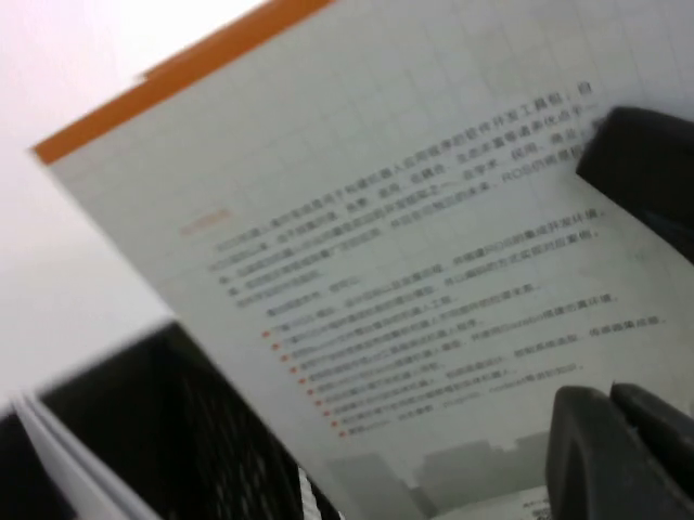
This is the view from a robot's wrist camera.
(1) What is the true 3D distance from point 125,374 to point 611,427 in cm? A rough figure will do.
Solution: 36 cm
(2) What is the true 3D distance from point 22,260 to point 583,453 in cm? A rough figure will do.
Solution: 45 cm
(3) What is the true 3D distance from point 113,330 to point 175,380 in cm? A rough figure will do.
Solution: 7 cm
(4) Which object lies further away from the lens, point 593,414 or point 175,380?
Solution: point 175,380
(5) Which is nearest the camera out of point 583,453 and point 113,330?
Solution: point 583,453
